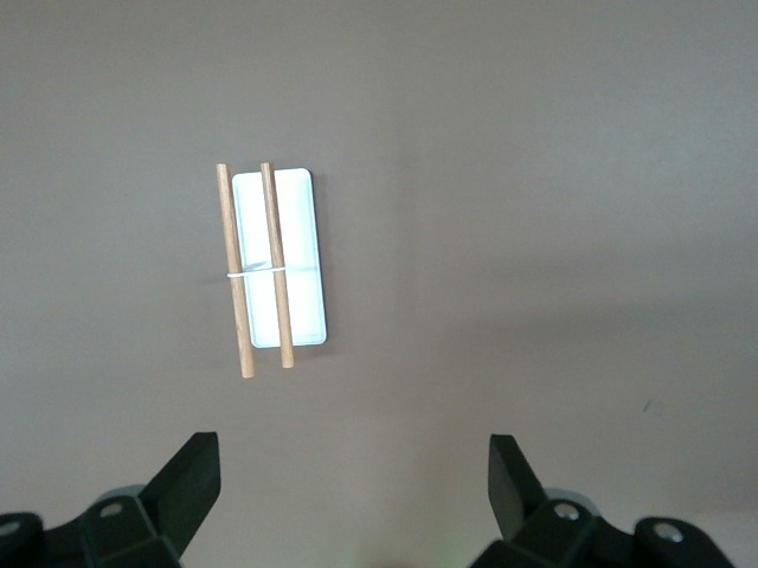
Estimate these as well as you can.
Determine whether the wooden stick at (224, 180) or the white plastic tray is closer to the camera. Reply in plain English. When the wooden stick at (224, 180) and the white plastic tray are compared by distance to the camera, the closer is the wooden stick.
